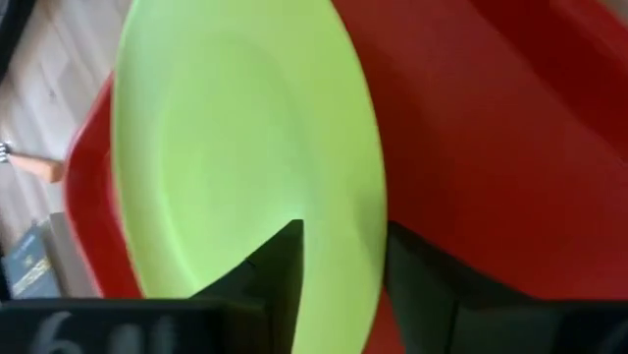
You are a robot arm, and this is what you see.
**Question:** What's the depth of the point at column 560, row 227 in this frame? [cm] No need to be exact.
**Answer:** About 13 centimetres.

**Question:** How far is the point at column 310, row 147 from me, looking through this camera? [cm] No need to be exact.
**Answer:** About 12 centimetres.

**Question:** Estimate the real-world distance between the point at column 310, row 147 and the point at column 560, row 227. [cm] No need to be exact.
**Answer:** About 11 centimetres.

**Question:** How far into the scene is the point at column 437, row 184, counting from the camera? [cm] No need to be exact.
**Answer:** About 15 centimetres.

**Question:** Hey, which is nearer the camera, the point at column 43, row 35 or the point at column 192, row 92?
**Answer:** The point at column 192, row 92.

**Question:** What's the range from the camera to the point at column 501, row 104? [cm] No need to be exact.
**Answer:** About 14 centimetres.

